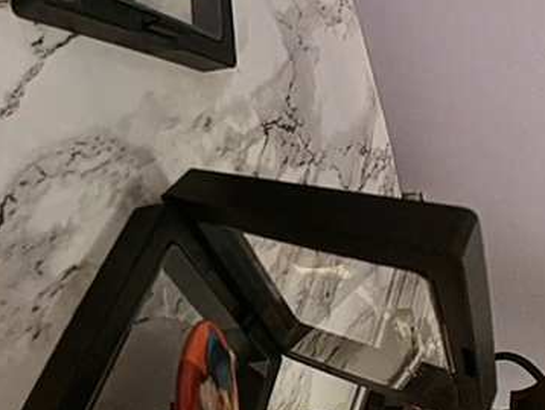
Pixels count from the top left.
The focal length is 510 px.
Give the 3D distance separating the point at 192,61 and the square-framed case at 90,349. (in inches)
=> 3.1 in
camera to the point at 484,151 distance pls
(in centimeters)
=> 36.8 cm
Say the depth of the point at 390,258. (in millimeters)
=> 81 mm
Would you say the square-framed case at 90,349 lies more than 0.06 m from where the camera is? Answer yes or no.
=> Yes
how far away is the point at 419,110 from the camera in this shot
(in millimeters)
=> 370 mm
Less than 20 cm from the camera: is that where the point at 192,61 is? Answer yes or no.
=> Yes
